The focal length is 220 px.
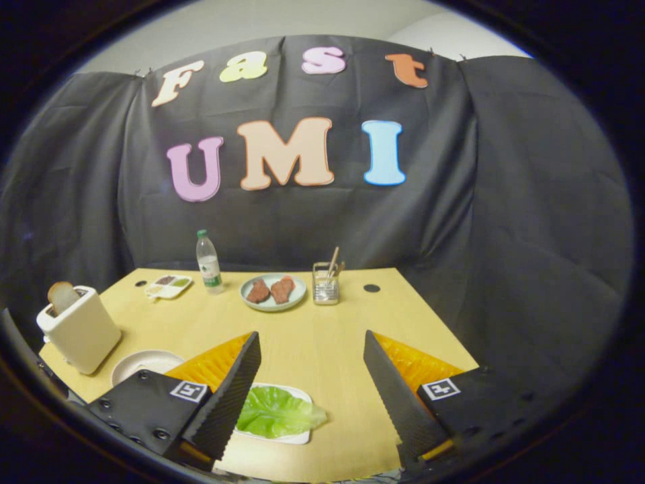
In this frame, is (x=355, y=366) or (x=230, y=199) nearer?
(x=355, y=366)

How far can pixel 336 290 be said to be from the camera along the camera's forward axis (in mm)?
620

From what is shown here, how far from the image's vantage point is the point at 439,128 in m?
0.733

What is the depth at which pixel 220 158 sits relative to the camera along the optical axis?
80.0cm

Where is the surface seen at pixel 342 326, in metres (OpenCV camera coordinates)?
(0.053, 0.243, 0.516)

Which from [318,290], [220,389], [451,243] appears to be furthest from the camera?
[451,243]

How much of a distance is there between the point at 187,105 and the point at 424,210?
4.018ft

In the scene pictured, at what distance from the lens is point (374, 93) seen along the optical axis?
728 mm

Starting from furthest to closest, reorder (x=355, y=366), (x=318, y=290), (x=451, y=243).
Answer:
(x=451, y=243) → (x=318, y=290) → (x=355, y=366)

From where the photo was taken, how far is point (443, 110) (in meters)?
0.706

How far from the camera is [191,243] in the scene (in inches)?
35.47

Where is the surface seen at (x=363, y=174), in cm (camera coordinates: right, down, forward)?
(16.6, -31.2, 83.7)

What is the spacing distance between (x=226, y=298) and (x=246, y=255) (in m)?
0.318

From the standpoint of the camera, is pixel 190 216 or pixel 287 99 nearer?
pixel 287 99

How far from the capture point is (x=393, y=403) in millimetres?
74

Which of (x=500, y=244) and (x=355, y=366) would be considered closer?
(x=355, y=366)

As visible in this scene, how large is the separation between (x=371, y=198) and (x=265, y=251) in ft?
1.685

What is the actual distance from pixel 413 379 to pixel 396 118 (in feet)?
3.262

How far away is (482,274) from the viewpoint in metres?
0.773

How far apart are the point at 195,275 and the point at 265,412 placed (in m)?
0.760

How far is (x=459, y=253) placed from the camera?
2.811ft

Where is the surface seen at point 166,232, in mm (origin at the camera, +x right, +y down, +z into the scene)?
(-751, -59, 869)

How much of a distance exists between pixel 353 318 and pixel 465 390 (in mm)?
522
